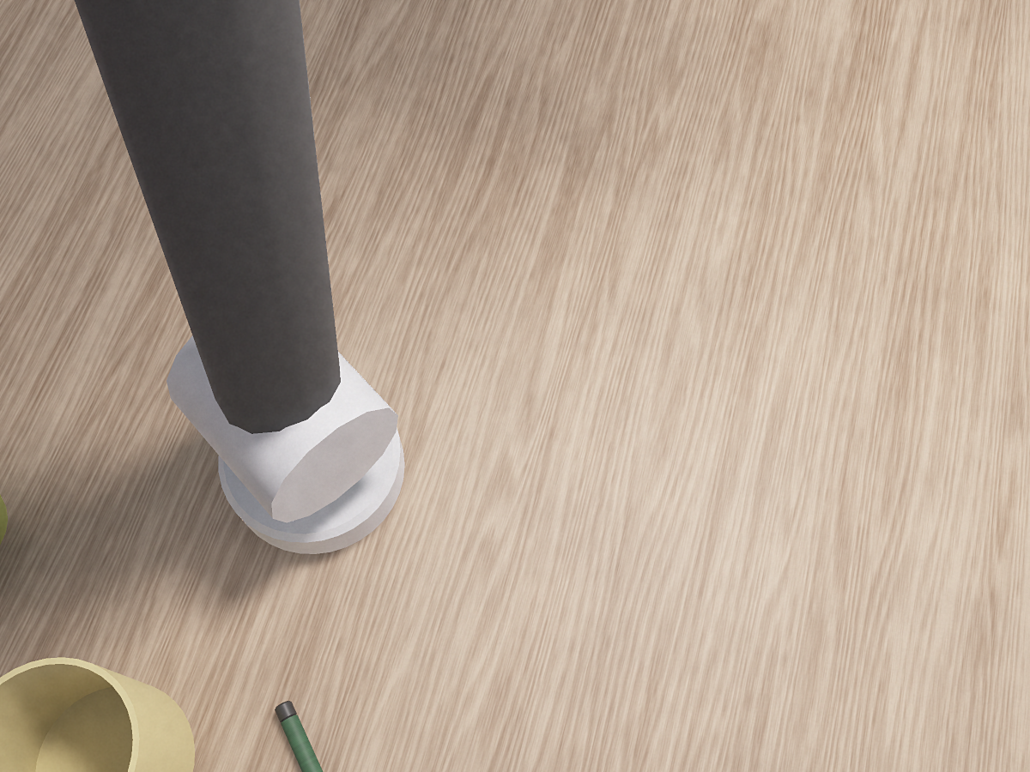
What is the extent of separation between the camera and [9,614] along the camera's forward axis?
0.588 m

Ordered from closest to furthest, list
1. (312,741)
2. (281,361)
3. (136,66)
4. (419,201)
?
(136,66)
(281,361)
(312,741)
(419,201)

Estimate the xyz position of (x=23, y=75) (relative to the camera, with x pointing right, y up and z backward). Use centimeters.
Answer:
(-36.0, 22.7, -74.2)

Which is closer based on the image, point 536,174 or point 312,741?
point 312,741

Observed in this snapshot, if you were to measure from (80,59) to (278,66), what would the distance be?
53.8 centimetres

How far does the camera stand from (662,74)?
74.6 cm

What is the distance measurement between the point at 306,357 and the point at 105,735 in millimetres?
274

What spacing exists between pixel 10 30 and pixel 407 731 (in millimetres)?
590

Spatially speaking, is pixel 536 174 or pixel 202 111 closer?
pixel 202 111

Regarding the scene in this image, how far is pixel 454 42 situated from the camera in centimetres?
75.7

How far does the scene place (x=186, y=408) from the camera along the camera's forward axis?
51.5cm

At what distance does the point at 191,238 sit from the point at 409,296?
1.067ft

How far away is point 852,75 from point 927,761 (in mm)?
475

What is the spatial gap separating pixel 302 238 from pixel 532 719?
322 mm

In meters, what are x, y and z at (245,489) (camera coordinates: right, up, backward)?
(-0.155, -0.059, -0.583)

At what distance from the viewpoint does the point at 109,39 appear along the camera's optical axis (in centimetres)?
27.7

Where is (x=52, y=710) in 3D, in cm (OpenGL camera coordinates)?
(-25.1, -17.6, -55.1)

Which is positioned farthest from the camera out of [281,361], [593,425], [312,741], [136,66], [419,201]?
[419,201]

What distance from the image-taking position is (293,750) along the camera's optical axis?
55.3 centimetres

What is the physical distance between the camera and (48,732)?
0.559m

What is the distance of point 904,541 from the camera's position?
60.8 centimetres

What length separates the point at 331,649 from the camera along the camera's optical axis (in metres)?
0.581
